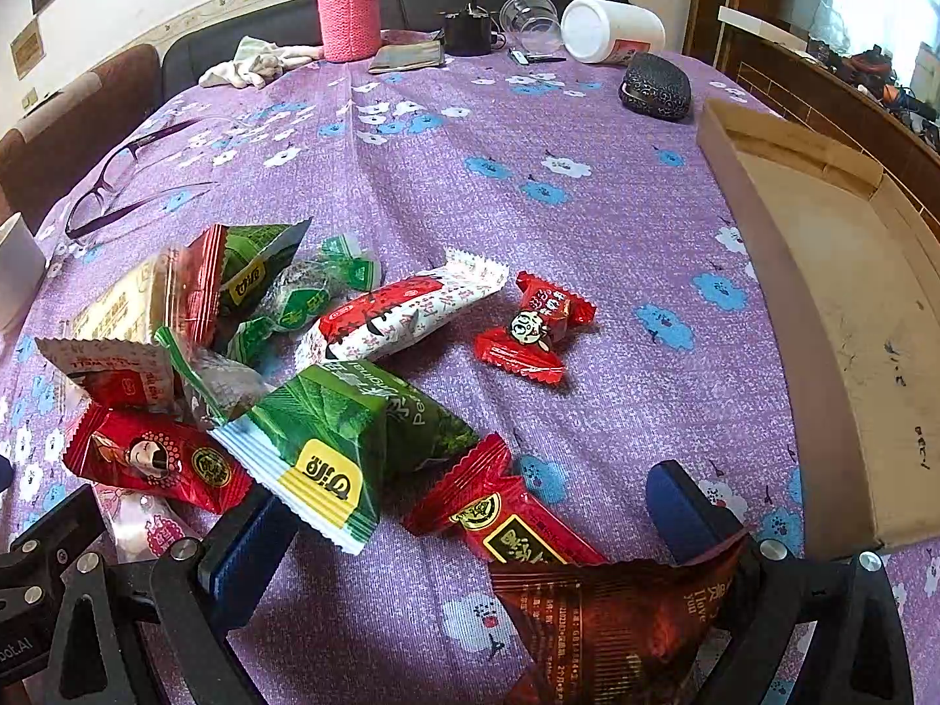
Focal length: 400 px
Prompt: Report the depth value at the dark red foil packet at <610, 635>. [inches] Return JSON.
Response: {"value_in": 2.2}

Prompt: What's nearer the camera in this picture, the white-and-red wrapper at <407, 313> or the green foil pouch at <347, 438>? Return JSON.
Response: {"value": "green foil pouch"}

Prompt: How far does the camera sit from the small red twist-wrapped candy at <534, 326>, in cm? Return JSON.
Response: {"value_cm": 12.5}

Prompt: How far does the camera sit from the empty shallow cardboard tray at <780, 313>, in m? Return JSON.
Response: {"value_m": 0.135}

